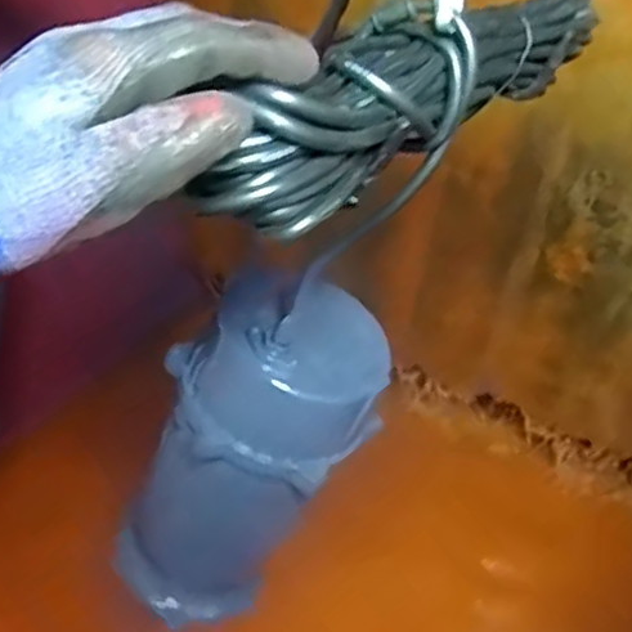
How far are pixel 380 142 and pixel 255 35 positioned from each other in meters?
0.083

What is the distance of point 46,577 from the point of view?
4.318 feet

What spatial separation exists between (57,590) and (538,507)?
3.132ft

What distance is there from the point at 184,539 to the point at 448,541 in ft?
3.796

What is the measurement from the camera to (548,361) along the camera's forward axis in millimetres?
1403

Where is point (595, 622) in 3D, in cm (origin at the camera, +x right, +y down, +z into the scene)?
(53.9, 59.2, 161.7)

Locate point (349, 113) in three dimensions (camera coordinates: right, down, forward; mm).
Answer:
(14, -87, 355)

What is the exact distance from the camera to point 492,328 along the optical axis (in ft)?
4.763

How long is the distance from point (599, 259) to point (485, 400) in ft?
1.930

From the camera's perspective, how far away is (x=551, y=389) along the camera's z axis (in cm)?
143.1

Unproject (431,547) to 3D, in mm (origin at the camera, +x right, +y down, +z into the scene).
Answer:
(249, 499, 1793)

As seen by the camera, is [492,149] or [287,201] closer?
[287,201]

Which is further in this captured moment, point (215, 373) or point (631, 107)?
point (631, 107)

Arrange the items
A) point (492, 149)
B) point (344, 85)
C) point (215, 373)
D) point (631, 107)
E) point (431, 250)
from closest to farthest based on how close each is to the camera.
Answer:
point (344, 85) < point (215, 373) < point (631, 107) < point (492, 149) < point (431, 250)

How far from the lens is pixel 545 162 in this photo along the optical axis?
4.127 feet

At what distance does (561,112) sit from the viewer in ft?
3.989

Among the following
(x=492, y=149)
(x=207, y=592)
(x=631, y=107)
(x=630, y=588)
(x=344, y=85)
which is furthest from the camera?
(x=630, y=588)

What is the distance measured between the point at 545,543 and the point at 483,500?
14.9 centimetres

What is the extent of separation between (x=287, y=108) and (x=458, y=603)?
158.4cm

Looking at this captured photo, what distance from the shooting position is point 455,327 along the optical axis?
1.491m

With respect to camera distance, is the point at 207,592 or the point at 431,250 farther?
the point at 431,250

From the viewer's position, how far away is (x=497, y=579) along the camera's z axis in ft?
5.612

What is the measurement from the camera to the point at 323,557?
1.875 m
